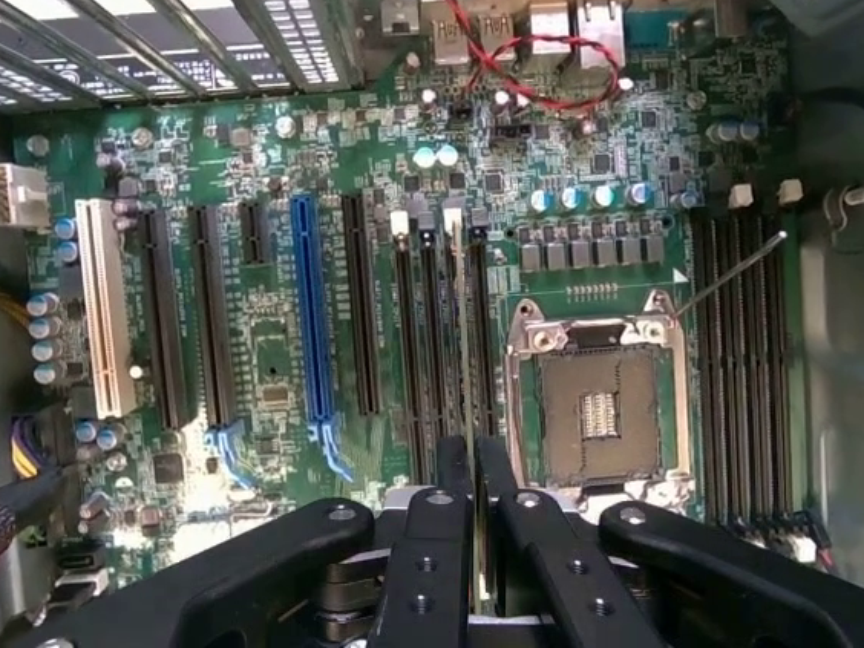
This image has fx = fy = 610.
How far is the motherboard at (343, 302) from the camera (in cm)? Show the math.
Physical span ≈ 32.0 cm
Endpoints: (34, 335), (796, 254)
Span in the image = sqrt((796 - 34)^2 + (335 - 254)^2) = 766 px
Depth = focal length * physical span / span in the image = 610 * 32.0 / 766 = 25.5 cm
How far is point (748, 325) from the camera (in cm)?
25.5
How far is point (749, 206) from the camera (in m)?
0.241
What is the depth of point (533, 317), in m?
0.254
